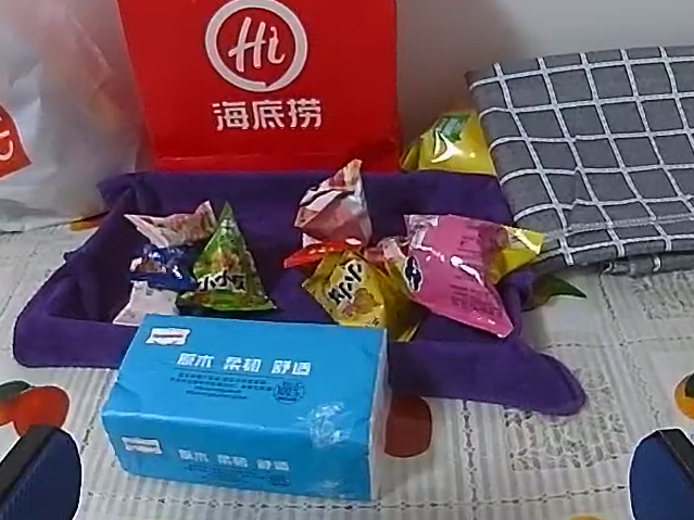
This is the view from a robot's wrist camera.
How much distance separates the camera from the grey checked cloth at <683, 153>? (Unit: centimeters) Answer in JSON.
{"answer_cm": 56}
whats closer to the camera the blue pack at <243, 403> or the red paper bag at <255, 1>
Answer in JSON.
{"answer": "blue pack"}
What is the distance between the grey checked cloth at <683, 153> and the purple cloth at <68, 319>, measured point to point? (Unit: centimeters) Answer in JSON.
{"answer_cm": 53}
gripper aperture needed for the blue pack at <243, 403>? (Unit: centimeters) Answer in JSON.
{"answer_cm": 10}
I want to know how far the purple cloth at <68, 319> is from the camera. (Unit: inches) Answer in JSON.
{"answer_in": 17}
